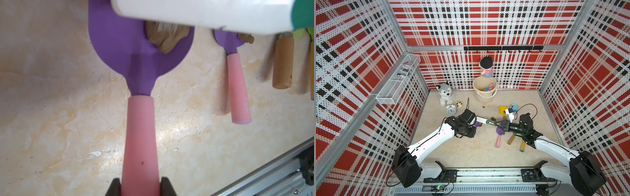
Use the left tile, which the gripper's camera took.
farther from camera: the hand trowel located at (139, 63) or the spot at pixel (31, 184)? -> the spot at pixel (31, 184)
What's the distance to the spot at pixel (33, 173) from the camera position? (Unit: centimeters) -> 18.4 cm
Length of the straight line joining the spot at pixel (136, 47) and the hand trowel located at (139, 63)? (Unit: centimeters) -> 1.1 cm
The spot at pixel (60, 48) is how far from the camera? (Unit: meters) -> 0.182 m
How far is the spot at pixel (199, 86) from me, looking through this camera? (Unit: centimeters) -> 25.2 cm
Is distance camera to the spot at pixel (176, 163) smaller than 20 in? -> yes
